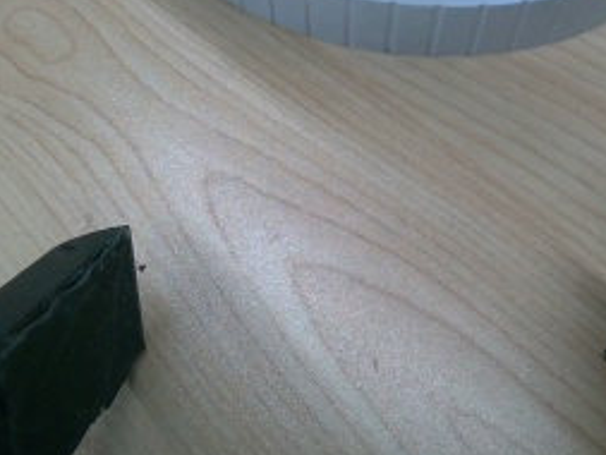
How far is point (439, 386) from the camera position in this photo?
92 mm

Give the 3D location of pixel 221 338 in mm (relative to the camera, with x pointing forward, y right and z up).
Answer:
(98, -15, -21)

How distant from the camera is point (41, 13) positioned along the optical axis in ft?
0.459

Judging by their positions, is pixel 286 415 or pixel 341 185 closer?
pixel 286 415

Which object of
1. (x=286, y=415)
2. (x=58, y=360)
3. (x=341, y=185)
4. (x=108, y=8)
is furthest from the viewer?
(x=108, y=8)

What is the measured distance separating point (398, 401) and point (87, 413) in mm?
50

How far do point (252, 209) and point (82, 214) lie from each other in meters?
0.036

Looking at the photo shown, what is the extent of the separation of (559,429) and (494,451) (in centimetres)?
1.2

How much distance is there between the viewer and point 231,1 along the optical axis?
138 mm

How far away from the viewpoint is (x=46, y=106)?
4.93 inches

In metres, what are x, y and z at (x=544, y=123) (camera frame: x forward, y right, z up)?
(0.116, 0.056, 0.024)

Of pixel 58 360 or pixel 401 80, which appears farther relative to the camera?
pixel 401 80

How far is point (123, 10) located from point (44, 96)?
0.105ft

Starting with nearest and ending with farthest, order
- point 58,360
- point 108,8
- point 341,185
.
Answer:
point 58,360 < point 341,185 < point 108,8

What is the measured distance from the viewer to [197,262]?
4.15 inches

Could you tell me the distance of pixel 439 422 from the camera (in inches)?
3.50

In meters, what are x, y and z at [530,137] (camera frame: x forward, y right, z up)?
(0.114, 0.051, 0.020)

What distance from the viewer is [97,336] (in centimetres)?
7.4

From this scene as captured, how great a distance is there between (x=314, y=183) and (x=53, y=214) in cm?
5.5

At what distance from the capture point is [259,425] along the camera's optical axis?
0.091m

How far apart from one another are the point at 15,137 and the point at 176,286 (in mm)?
55

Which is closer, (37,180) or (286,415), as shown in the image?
(286,415)

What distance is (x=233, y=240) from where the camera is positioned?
0.350 feet
